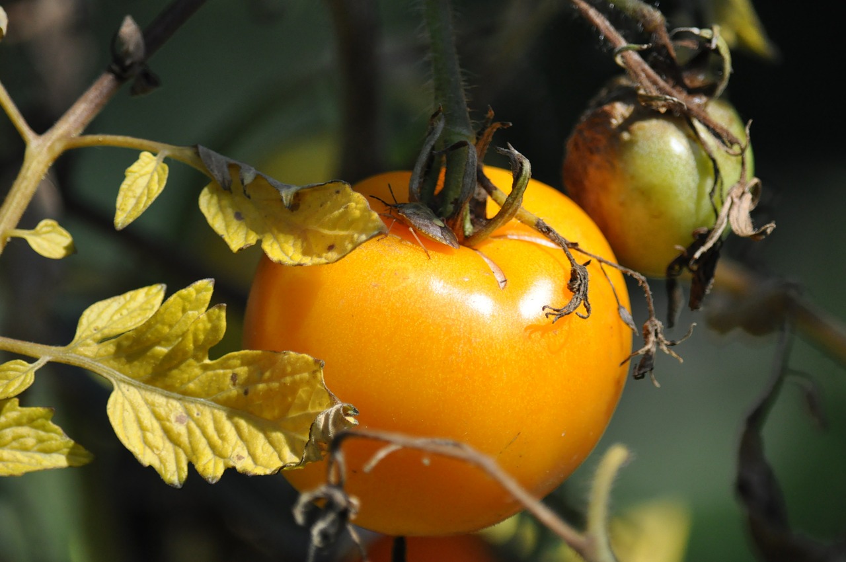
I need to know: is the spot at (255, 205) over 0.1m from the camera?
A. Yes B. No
A. Yes

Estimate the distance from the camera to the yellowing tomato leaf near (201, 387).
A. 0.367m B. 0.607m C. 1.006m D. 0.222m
D. 0.222m

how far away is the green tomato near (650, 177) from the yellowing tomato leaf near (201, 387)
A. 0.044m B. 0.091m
B. 0.091m

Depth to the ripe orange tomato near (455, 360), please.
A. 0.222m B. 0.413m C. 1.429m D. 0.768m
A. 0.222m

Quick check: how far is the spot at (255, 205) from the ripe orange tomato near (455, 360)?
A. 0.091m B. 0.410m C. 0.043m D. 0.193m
C. 0.043m

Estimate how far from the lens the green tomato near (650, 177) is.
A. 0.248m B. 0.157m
A. 0.248m

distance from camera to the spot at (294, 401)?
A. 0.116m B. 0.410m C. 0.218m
C. 0.218m

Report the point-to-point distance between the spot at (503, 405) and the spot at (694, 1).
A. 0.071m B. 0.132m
B. 0.132m

